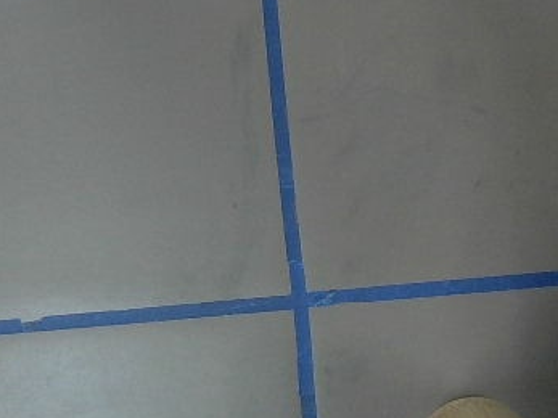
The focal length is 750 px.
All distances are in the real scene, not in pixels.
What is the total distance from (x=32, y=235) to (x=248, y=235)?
5.78 inches

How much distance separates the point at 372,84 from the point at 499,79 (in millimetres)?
82

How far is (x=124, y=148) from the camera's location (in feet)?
1.649

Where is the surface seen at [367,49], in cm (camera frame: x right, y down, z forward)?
(5.8, -10.5, 49.1)

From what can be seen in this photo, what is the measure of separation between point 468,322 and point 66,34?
1.080ft

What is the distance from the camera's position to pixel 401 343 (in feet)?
1.615

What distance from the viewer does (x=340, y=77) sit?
49.2 centimetres

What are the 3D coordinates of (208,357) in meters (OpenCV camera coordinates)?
(-0.047, 0.100, 0.501)

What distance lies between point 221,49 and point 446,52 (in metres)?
0.148

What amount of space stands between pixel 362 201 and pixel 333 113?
6.1cm

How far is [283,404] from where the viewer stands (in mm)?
498

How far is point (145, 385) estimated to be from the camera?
0.504 metres

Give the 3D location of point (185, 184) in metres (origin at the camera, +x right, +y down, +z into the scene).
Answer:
(-0.062, -0.017, 0.500)

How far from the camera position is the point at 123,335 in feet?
1.656

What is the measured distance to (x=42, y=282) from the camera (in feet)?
1.666

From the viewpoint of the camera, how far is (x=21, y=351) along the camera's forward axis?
51.0cm

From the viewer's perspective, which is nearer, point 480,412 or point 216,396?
point 480,412

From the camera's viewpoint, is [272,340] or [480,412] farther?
[272,340]

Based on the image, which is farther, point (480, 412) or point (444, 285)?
point (444, 285)

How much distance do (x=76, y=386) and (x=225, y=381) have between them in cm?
10.2

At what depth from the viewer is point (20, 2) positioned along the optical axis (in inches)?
19.92
